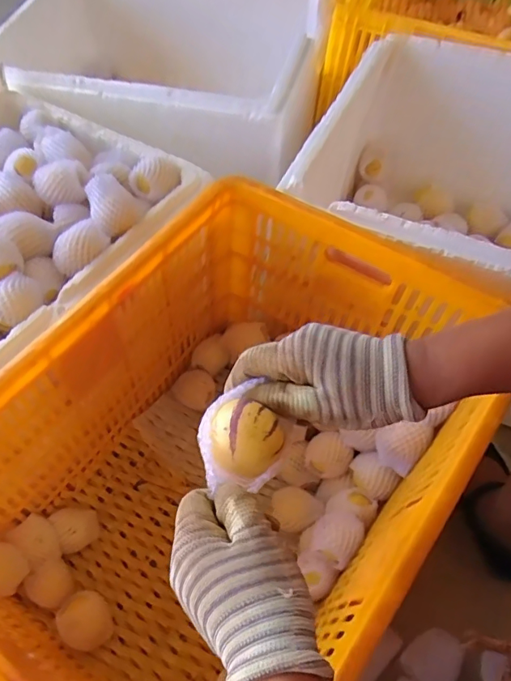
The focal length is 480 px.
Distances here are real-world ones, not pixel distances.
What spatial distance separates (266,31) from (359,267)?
0.688 metres

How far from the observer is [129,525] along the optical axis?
64.9 cm

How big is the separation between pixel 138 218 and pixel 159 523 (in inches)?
16.66

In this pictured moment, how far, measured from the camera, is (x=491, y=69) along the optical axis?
2.787 ft

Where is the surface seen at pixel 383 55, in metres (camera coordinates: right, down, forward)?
(0.192, -0.440, 0.848)

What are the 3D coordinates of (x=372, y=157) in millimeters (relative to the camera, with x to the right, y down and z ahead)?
(206, -328, 965)

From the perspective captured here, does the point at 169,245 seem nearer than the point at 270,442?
No

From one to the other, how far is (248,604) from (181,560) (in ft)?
0.155

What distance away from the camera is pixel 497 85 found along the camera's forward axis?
859mm

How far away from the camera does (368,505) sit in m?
0.613

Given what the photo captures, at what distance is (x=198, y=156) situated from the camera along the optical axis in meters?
0.844

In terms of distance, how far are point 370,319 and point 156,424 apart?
35.2cm

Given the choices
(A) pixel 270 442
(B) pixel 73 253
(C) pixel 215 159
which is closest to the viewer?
(A) pixel 270 442

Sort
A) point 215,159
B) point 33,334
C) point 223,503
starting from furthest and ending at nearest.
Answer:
point 215,159 > point 33,334 > point 223,503

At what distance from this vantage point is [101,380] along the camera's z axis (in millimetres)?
596

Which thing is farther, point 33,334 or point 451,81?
point 451,81

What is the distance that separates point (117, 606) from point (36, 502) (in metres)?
0.178

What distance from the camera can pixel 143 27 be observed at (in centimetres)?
111.4

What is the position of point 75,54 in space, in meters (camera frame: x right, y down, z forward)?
(-0.443, -0.681, 1.198)

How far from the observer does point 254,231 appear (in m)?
0.696

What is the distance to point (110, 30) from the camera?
114.0 centimetres

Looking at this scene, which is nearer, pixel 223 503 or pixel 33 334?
pixel 223 503

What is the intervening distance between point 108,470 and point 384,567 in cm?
45.4
